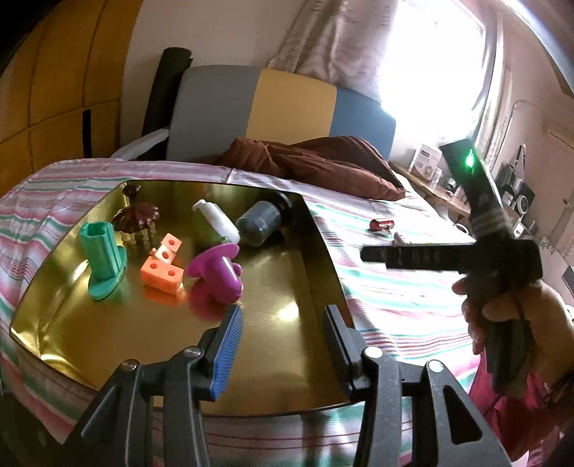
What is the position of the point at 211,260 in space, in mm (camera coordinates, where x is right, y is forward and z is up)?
(-66, 196, -9)

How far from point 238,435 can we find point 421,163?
149.7 cm

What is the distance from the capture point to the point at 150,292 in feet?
0.621

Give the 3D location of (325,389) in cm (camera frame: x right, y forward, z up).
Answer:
(3.6, 15.7, -11.6)

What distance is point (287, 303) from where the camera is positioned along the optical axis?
8.77 inches

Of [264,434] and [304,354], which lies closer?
[264,434]

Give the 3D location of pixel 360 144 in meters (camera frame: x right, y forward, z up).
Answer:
(0.260, 0.644, 0.350)

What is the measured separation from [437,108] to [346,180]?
1.488 meters

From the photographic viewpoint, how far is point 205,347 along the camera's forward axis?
7.8 centimetres

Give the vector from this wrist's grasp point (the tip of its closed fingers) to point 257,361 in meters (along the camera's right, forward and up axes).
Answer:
(-0.021, 0.037, -0.058)

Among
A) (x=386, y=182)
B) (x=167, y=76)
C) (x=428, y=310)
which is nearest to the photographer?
(x=428, y=310)

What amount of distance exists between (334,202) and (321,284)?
0.302m

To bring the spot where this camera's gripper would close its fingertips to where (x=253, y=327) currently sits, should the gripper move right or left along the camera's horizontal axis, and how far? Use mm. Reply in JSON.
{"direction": "left", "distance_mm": 26}

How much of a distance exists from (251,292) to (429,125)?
5.761ft

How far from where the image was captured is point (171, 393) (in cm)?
5.0

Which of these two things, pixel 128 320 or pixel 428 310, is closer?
pixel 128 320

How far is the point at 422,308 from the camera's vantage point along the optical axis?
0.880 ft

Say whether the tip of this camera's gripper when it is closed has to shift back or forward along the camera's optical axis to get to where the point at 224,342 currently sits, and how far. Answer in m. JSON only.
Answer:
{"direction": "back", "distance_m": 0.048}

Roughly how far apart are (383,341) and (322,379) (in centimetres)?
7.9

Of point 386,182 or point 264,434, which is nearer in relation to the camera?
point 264,434

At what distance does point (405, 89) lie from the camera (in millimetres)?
1051

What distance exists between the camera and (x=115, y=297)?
0.170 m

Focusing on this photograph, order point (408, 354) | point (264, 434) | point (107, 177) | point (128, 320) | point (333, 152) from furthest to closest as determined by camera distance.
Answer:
point (333, 152) → point (107, 177) → point (408, 354) → point (128, 320) → point (264, 434)

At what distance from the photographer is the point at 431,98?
1.074 meters

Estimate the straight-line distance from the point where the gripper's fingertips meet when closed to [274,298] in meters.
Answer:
0.095

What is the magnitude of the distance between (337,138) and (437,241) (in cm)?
47.7

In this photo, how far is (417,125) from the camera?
1168 mm
